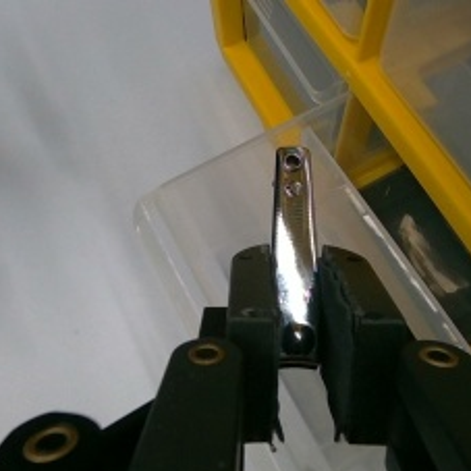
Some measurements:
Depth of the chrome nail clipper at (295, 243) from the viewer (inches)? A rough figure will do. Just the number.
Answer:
4
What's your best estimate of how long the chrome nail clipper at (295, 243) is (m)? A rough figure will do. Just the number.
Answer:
0.05
